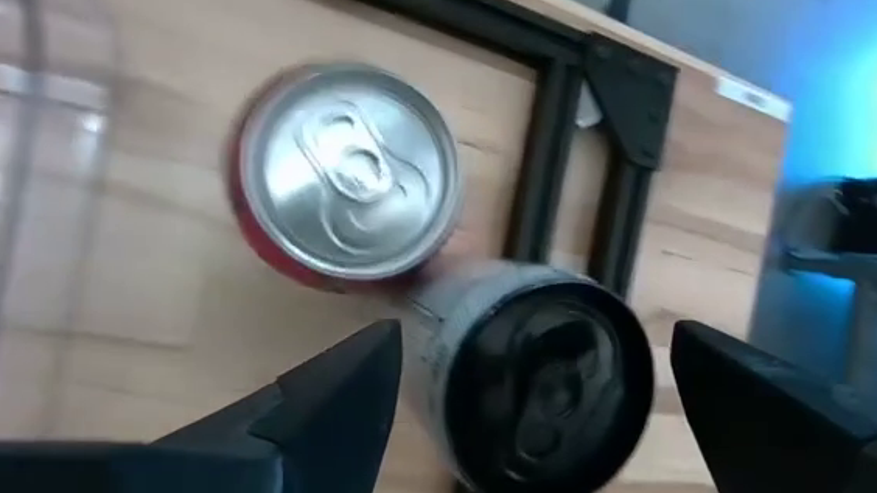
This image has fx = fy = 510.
<question>How far off are the gripper fingertips from the black frame rail at (529, 176) in centimetres? Answer in JSON.</question>
<answer>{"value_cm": 17.2}</answer>
